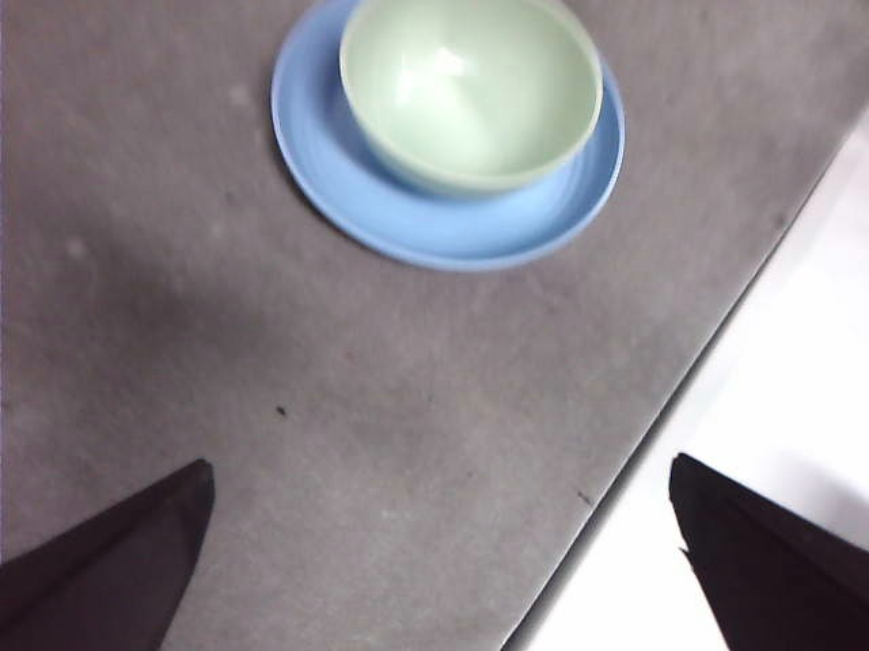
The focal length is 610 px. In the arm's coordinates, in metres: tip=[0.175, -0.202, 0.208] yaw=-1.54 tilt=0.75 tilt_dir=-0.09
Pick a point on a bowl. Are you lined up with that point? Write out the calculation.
Bowl: pixel (475, 95)
Spot straight below the gripper: (406, 532)
Error right in the picture ≈ 0.037 m
Error up in the picture ≈ 0.251 m
Picture right, in the arm's axes = (cos(yaw), sin(yaw)) = (cos(-1.54), sin(-1.54)) = (0.031, -1.000)
Picture up, in the arm's axes = (-sin(yaw), cos(yaw)) = (1.000, 0.031)
Move = error right × picture right + error up × picture up = 0.037 × (0.031, -1.000) + 0.251 × (1.000, 0.031) = (0.252, -0.029) m
Target = tip + move = (0.175, -0.202) + (0.252, -0.029) = (0.427, -0.231) m
Distance to move = √(0.252² + (-0.029)²) = 0.254 m
Lined up (within 0.02 m)? 0.254 ≥ 0.02, so no
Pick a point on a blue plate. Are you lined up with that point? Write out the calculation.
Blue plate: pixel (414, 227)
Spot straight below the gripper: (406, 532)
Error right in the picture ≈ 0.001 m
Error up in the picture ≈ 0.160 m
Picture right, in the arm's axes = (cos(yaw), sin(yaw)) = (cos(-1.54), sin(-1.54)) = (0.031, -1.000)
Picture up, in the arm's axes = (-sin(yaw), cos(yaw)) = (1.000, 0.031)
Move = error right × picture right + error up × picture up = 0.001 × (0.031, -1.000) + 0.160 × (1.000, 0.031) = (0.160, 0.004) m
Target = tip + move = (0.175, -0.202) + (0.160, 0.004) = (0.335, -0.198) m
Distance to move = √(0.160² + 0.004²) = 0.160 m
Lined up (within 0.02 m)? 0.160 ≥ 0.02, so no
